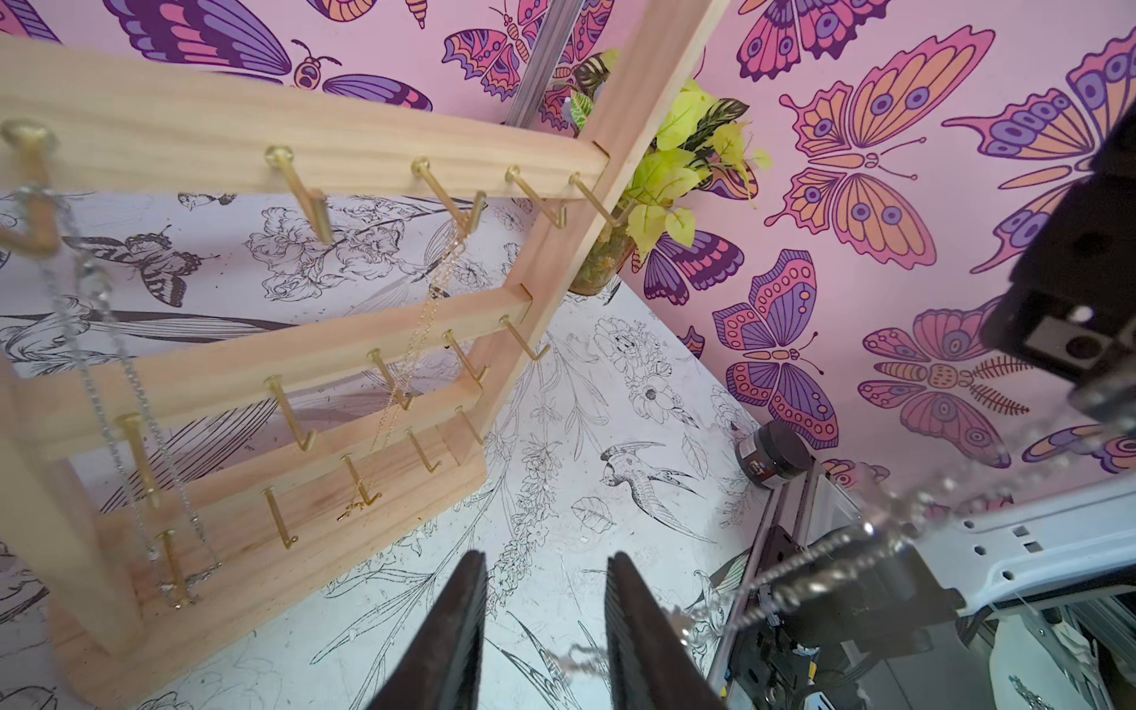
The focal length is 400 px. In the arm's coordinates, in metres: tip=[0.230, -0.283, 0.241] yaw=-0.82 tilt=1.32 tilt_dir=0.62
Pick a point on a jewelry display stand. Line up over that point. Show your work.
Jewelry display stand: pixel (381, 165)
Spot straight below the gripper: below the image
Gap right in the image ≈ -0.071 m
Gap up in the image ≈ 0.090 m
Image right, in the arm's axes = (cos(yaw), sin(yaw)) = (cos(-0.82), sin(-0.82)) = (0.682, -0.731)
Image up, in the arm's axes = (-sin(yaw), cos(yaw)) = (0.731, 0.682)
Move = gap right × image right + gap up × image up = -0.071 × (0.682, -0.731) + 0.090 × (0.731, 0.682) = (0.017, 0.113) m
New position = tip + move = (0.230, -0.283) + (0.017, 0.113) = (0.247, -0.170) m
Length of the move = √(0.017² + 0.113²) = 0.114 m
Lined up to begin with (within 0.02 m)? 0.114 ≥ 0.02, so no
